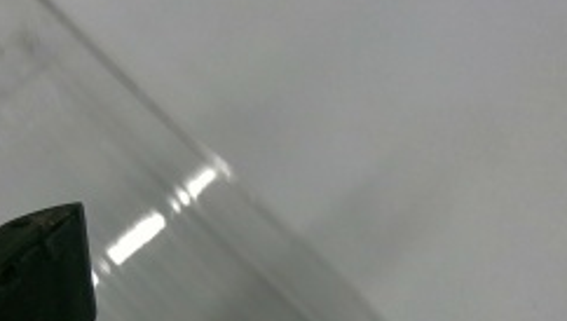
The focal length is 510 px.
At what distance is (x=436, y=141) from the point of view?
25.4 cm

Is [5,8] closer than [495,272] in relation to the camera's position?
No

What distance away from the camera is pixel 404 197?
0.242m

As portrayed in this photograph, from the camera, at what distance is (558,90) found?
0.881 ft

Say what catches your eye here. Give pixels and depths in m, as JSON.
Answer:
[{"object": "tray", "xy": [268, 312], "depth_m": 0.218}]

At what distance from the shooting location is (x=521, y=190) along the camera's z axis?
24.6 cm

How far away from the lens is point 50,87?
25.3 cm

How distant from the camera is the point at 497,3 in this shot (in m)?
0.288

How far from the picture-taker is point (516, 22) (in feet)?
0.931

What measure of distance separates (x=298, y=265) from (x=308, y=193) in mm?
35

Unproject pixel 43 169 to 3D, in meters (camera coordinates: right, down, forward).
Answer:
(-0.111, 0.005, 0.237)

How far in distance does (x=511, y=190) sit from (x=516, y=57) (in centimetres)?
7.7

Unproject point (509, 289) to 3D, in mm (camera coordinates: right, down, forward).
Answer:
(104, 59, 227)

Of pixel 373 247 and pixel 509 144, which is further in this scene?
pixel 509 144

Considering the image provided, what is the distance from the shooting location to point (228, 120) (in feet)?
0.828

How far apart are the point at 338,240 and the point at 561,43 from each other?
16.8cm

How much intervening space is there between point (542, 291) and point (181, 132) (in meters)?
0.186

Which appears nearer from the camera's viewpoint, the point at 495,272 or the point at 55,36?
the point at 495,272
